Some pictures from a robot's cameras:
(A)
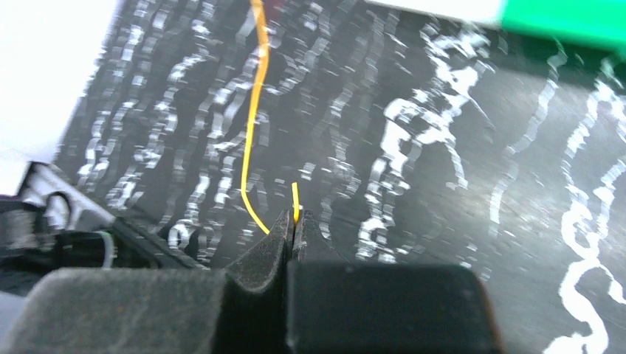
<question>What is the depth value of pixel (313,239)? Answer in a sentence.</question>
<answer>By my estimate, pixel (313,239) is 10.5 centimetres from the camera.</answer>
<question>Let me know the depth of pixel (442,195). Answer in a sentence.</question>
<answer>Seen from the camera, pixel (442,195) lies at a depth of 24.1 centimetres.</answer>
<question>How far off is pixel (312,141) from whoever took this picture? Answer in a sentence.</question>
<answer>The depth of pixel (312,141) is 30.8 centimetres.</answer>
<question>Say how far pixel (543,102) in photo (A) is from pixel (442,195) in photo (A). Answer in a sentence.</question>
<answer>The straight-line distance between pixel (543,102) in photo (A) and pixel (442,195) in photo (A) is 9.4 centimetres.</answer>
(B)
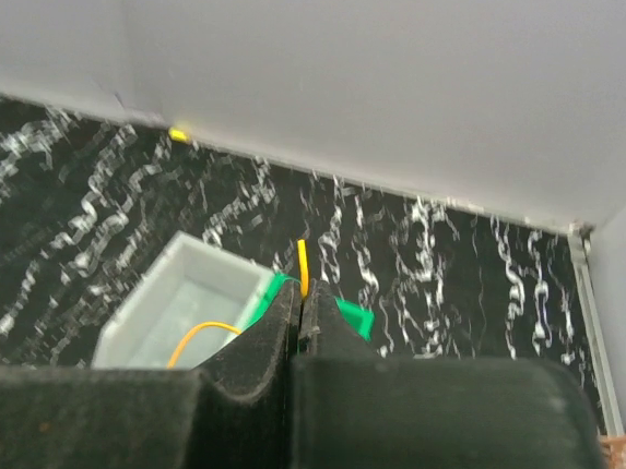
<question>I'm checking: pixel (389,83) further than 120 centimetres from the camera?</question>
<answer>No.</answer>
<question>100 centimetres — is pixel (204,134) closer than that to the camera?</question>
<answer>Yes.</answer>
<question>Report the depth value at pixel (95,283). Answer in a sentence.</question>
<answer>Pixel (95,283) appears at a camera distance of 57.9 centimetres.</answer>
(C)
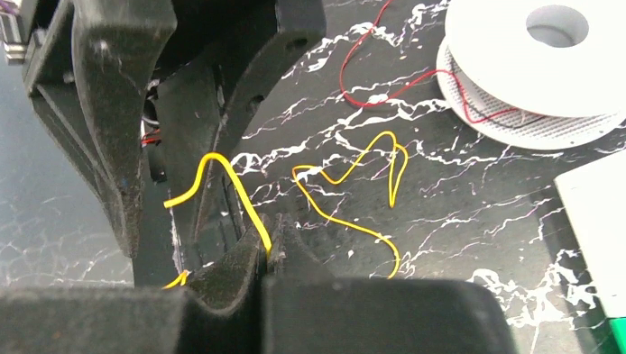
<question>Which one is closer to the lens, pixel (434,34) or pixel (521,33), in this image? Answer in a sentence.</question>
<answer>In the depth comparison of pixel (434,34) and pixel (521,33), the closer one is pixel (521,33).</answer>
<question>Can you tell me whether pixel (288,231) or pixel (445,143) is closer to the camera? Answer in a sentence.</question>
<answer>Between pixel (288,231) and pixel (445,143), the one that comes first in depth is pixel (288,231).</answer>
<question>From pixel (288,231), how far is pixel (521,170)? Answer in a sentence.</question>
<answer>The distance of pixel (288,231) from pixel (521,170) is about 34.8 centimetres.</answer>
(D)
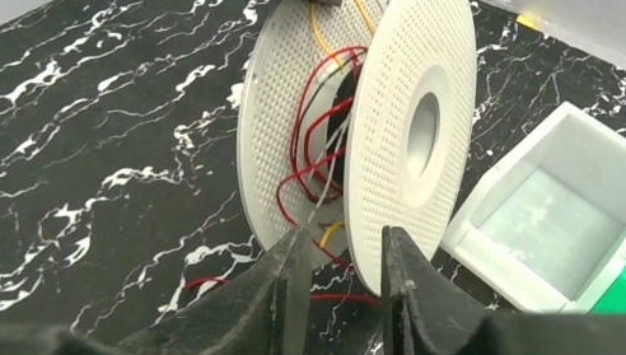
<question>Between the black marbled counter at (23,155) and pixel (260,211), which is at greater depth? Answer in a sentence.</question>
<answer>Between the black marbled counter at (23,155) and pixel (260,211), the more distant from the lens is the black marbled counter at (23,155).</answer>
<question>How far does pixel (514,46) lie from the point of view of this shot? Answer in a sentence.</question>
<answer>By my estimate, pixel (514,46) is 67.1 centimetres from the camera.</answer>
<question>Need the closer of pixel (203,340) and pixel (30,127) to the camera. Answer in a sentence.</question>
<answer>Comparing pixel (203,340) and pixel (30,127), the smaller distance from the camera belongs to pixel (203,340).</answer>
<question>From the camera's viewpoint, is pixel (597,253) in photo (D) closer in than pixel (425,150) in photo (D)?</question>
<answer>No.</answer>
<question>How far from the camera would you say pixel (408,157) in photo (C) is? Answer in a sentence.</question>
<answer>From the lens, pixel (408,157) in photo (C) is about 41.7 centimetres away.</answer>
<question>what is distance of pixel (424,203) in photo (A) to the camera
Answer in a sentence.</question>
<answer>Pixel (424,203) in photo (A) sits 24.6 centimetres from the camera.</answer>
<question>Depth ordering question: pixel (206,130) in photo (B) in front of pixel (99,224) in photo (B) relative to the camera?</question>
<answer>No.</answer>
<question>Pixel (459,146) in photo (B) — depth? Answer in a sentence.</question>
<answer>By my estimate, pixel (459,146) in photo (B) is 70.4 centimetres from the camera.</answer>
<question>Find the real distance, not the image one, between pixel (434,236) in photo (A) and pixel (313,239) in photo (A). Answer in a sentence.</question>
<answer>Going straight from pixel (434,236) in photo (A) to pixel (313,239) in photo (A) covers 16.2 centimetres.</answer>
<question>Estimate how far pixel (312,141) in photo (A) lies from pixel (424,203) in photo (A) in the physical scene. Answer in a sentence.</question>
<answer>The vector from pixel (424,203) in photo (A) to pixel (312,141) in photo (A) has a length of 12.0 centimetres.</answer>
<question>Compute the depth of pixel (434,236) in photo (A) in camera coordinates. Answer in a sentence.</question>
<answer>Seen from the camera, pixel (434,236) in photo (A) lies at a depth of 23.7 centimetres.</answer>
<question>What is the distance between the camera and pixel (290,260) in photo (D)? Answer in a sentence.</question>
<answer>The camera is separated from pixel (290,260) in photo (D) by 12.5 centimetres.</answer>
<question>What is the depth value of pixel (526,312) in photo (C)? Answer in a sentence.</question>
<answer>The distance between the lens and pixel (526,312) in photo (C) is 34.6 centimetres.</answer>
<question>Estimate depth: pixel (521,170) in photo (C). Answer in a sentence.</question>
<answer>From the lens, pixel (521,170) in photo (C) is about 39.5 centimetres away.</answer>
